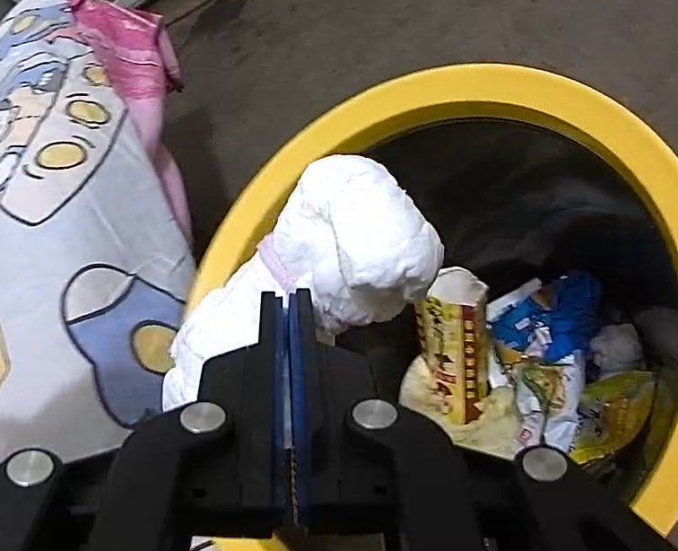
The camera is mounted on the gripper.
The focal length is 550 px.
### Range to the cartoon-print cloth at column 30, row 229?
Its depth is about 0.384m.

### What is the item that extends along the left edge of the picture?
A fabric with a cartoon print

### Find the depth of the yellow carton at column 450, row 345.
It's 0.398m away.

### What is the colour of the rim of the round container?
Yellow

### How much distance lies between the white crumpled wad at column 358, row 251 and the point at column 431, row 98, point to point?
About 0.168m.

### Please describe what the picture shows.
A black gripper is positioned in front of a bulky white crumpled bundle at the edge of a round bin containing discarded packaging, with a cartoon-print fabric on the left.

